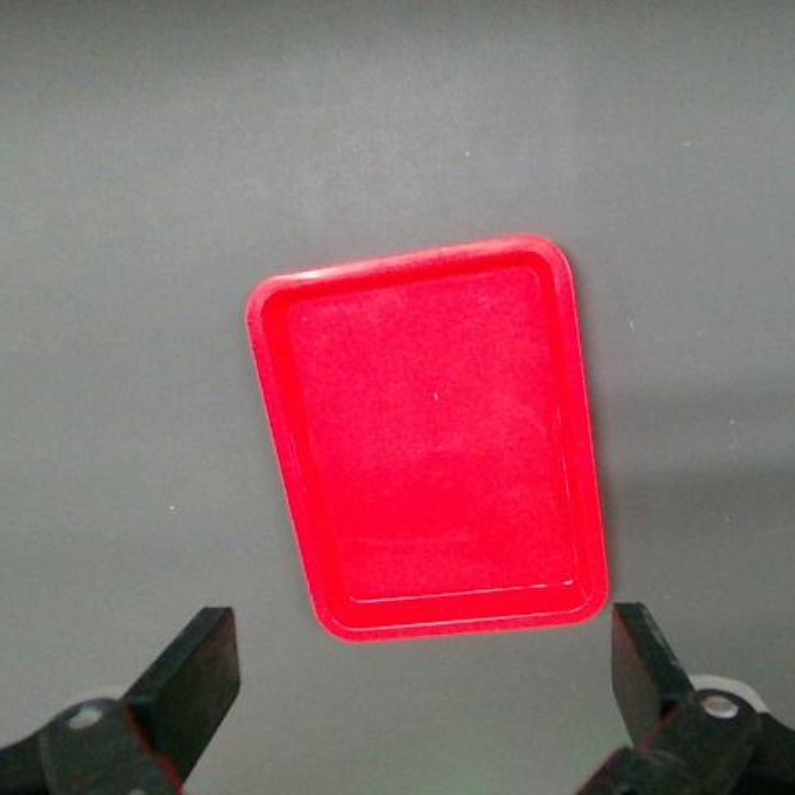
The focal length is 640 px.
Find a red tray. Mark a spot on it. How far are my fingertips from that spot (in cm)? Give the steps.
Where the fingertips would meet: pixel (426, 647), depth ~ 16.4 cm
Red tray: pixel (423, 373), depth ~ 54.3 cm
Forward = object depth - fingertip depth = 54.3 - 16.4 = 37.9 cm
Right of the fingertips ~ -2.7 cm
Down from the fingertips ~ -8.9 cm
Straight-line distance = sqrt(forward**2 + right**2 + down**2) = sqrt(37.9**2 + (-2.7)**2 + (-8.9)**2) = 39.0 cm
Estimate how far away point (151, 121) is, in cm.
51.9
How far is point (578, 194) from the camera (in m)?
0.50
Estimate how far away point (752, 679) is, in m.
0.58
